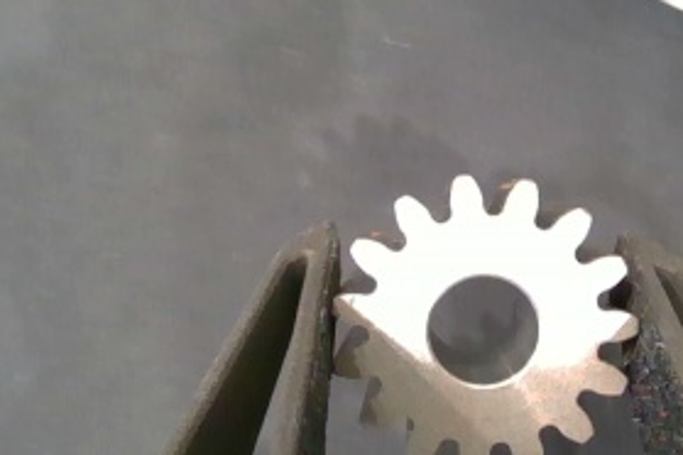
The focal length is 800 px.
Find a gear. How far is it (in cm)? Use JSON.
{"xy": [476, 245], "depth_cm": 10.5}
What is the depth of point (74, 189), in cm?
17.7
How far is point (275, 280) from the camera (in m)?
0.102
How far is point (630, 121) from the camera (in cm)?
17.5
